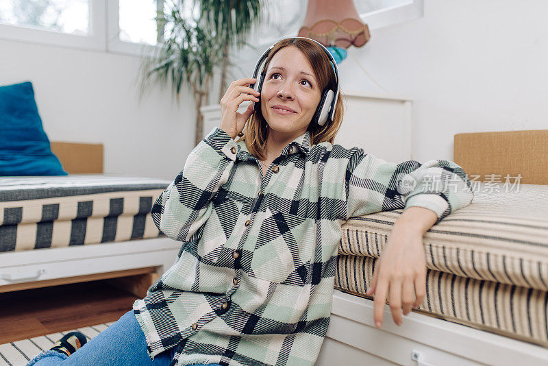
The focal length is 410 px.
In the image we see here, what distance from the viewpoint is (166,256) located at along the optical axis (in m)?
1.59

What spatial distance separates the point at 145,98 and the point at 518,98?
212 centimetres

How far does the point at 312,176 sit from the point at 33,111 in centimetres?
192

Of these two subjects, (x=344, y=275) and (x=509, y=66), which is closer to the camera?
(x=344, y=275)

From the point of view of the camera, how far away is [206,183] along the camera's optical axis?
31.7 inches

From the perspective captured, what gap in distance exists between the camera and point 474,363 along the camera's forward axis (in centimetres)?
59

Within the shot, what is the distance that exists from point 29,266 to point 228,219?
0.88 metres

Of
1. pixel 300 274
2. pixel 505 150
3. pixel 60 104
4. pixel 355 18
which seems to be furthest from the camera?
pixel 60 104

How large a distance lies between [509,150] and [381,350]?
1.12 meters

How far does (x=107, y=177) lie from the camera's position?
6.11 feet

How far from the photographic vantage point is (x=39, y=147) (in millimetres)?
2096

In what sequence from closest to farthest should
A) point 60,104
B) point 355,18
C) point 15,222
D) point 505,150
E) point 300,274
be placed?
point 300,274 < point 15,222 < point 505,150 < point 355,18 < point 60,104

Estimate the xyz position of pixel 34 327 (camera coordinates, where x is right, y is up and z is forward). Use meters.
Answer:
(-0.77, -0.46, 1.32)

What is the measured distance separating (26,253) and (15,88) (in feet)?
4.00

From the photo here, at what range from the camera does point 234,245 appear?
0.77m

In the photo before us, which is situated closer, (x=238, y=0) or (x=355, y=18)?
(x=355, y=18)

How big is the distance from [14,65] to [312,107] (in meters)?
2.10

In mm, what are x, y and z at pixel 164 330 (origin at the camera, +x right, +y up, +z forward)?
(-206, -277, 772)

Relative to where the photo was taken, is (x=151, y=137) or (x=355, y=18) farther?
(x=151, y=137)

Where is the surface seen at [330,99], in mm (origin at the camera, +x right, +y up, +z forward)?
(120, 179, 877)

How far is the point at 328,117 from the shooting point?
35.6 inches

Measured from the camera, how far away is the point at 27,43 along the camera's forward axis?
90.0 inches

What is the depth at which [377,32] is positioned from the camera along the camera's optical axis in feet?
6.55
